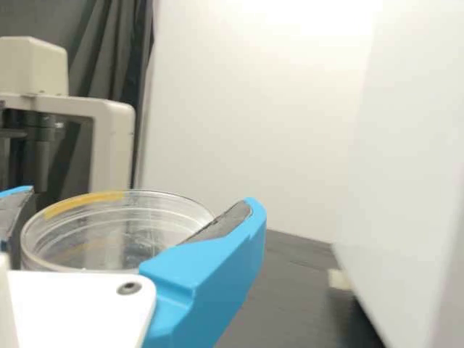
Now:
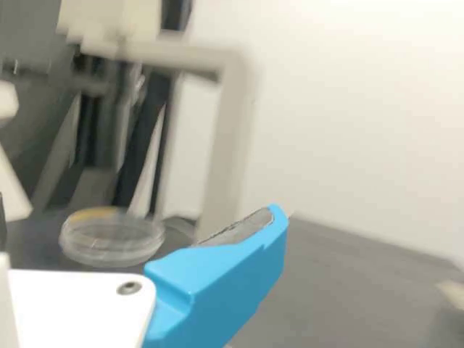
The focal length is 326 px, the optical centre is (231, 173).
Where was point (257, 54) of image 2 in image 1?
[211, 79]
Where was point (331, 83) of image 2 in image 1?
[275, 103]
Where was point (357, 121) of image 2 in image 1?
[299, 135]
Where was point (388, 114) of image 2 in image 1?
[325, 127]
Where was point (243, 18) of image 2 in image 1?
[197, 48]
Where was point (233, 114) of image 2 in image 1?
[98, 147]
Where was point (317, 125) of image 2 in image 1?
[265, 141]
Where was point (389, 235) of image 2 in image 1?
[333, 237]
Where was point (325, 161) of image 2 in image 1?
[275, 172]
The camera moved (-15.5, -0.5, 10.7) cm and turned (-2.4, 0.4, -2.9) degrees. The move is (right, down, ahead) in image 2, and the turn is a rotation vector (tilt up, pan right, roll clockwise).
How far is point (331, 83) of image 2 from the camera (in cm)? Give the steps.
Match in image 1: (275, 103)
Lens distortion: small
With the camera's turn undone = (275, 103) rotated by (2.4, -0.4, 2.9) degrees = (277, 91)
Shift in x = 277 - 331 = -54 px
Pixels from centre = 277 - 231 = 46 px
Depth = (focal length * move right - pixels from centre * move ahead) / shift = (326 * (-15.5) - 46 * 10.7) / (-54) = (-5053 - 492.2) / (-54) = -5545.2 / (-54) = 102.7 cm
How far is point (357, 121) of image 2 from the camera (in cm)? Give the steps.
Match in image 1: (299, 135)
Lens distortion: small
With the camera's turn undone = (299, 135) rotated by (2.4, -0.4, 2.9) degrees = (299, 125)
Shift in x = 299 - 357 = -58 px
Pixels from centre = 299 - 231 = 68 px
Depth = (focal length * move right - pixels from centre * move ahead) / shift = (326 * (-15.5) - 68 * 10.7) / (-58) = (-5053 - 727.6) / (-58) = -5780.6 / (-58) = 99.7 cm
